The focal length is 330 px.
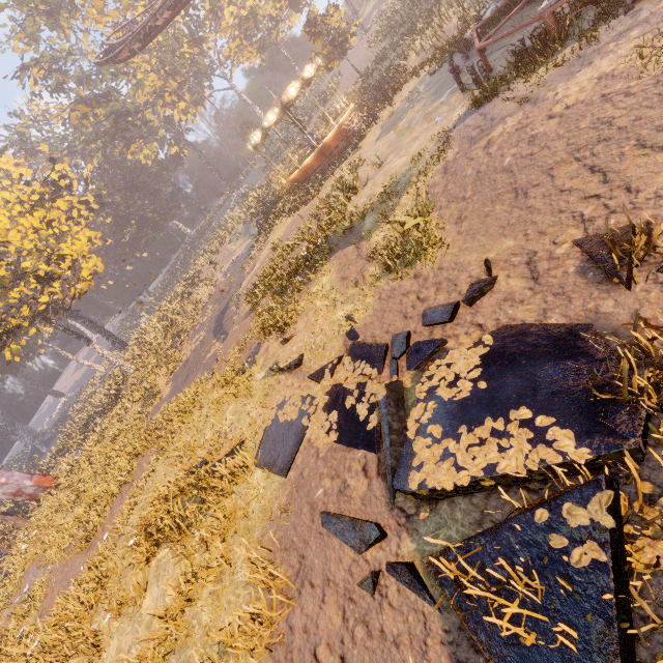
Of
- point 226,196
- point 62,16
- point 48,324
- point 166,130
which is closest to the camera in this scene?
point 48,324

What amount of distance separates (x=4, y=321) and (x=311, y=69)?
23.9 m

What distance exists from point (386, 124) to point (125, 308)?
60903 mm

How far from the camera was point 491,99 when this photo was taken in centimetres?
871

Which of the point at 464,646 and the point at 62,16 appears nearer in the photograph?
the point at 464,646

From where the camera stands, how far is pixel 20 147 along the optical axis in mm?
65125

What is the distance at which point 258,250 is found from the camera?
979 inches

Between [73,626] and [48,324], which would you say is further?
[48,324]

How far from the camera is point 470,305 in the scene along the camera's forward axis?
5145 mm

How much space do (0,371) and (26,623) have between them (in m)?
54.3

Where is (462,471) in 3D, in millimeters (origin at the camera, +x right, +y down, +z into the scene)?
(1330, 1424, 3363)

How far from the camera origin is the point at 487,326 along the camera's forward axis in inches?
185

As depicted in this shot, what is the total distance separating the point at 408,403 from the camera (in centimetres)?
489

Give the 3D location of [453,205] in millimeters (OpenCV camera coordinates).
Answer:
(2717, -2809, 7398)

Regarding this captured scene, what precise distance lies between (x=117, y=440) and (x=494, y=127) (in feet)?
71.3

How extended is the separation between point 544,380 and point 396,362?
2307mm

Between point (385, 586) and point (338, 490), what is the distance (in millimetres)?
1452

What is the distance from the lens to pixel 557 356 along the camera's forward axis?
11.9 ft

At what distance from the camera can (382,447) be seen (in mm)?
4742

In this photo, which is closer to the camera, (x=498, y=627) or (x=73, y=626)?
(x=498, y=627)

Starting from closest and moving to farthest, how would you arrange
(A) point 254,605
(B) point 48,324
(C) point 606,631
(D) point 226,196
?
(C) point 606,631 < (A) point 254,605 < (B) point 48,324 < (D) point 226,196

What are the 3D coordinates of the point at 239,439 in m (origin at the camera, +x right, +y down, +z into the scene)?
(-2.18, 2.57, 7.88)

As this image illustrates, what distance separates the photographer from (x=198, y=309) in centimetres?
3100
